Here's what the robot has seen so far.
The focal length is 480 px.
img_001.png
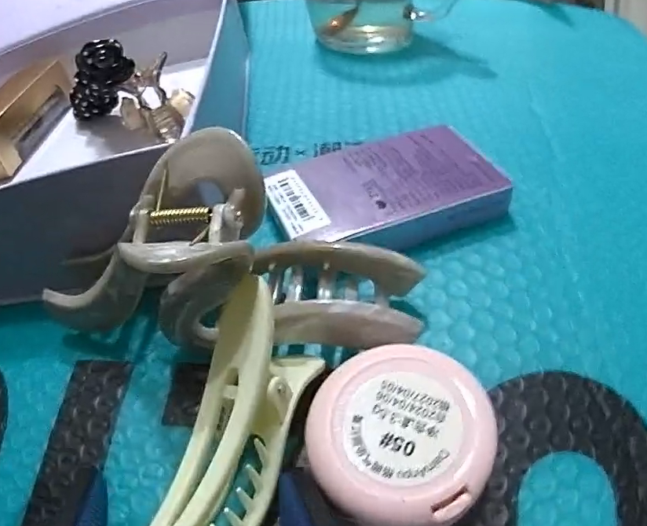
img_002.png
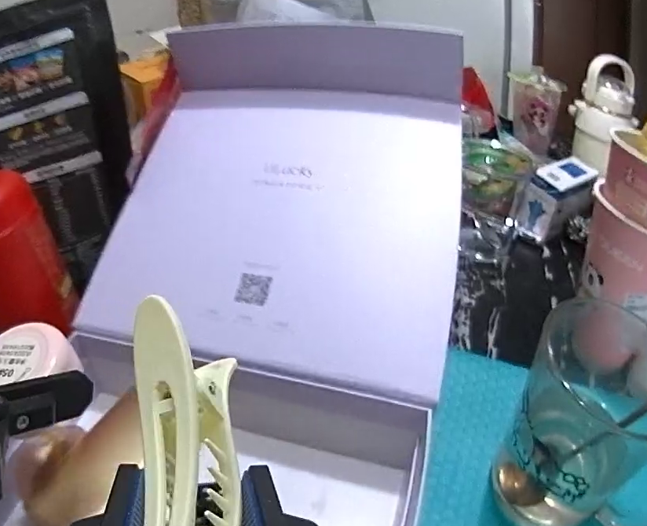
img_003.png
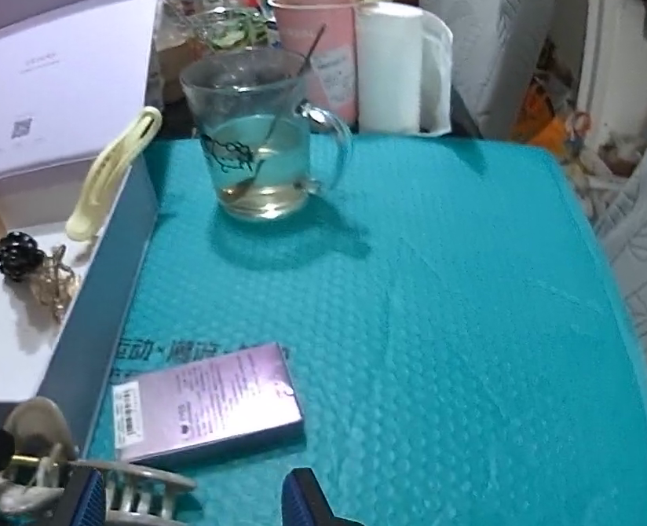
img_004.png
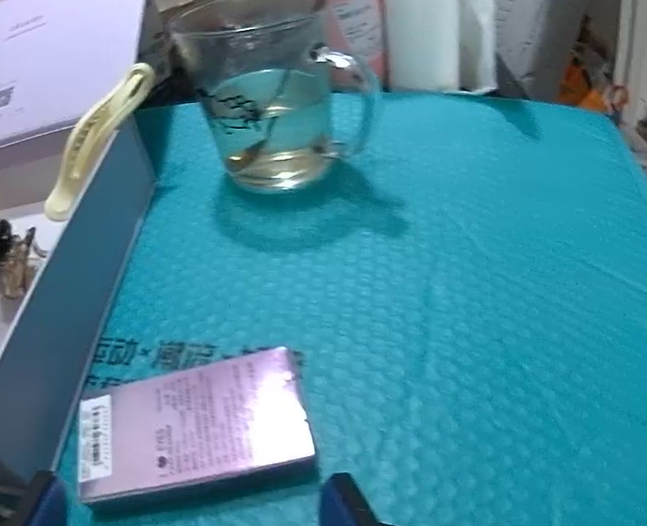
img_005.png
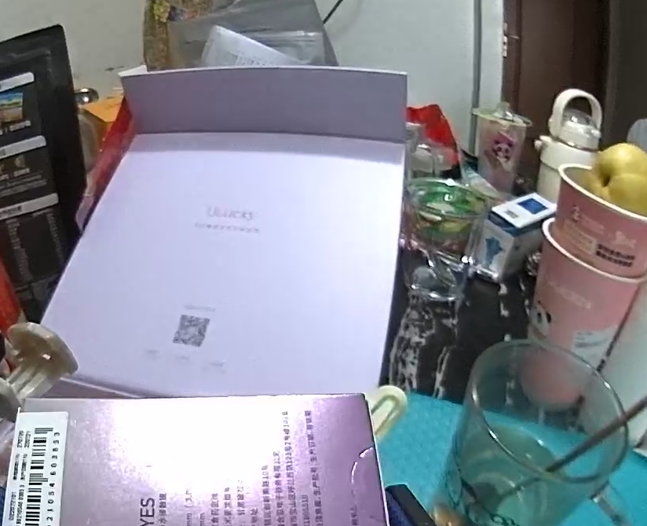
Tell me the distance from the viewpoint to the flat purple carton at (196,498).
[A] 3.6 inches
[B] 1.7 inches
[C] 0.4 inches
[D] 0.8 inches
A
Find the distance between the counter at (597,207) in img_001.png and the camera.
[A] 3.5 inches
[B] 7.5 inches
B
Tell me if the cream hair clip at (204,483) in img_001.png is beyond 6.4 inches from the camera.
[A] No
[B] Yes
A
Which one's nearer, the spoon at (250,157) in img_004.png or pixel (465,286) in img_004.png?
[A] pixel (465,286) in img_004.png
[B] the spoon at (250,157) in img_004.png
A
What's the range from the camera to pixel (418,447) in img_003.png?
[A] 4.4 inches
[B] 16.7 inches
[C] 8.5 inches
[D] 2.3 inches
C
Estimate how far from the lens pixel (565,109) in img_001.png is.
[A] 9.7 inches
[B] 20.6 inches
A
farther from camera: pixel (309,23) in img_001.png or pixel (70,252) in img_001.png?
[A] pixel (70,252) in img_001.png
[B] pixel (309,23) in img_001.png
B
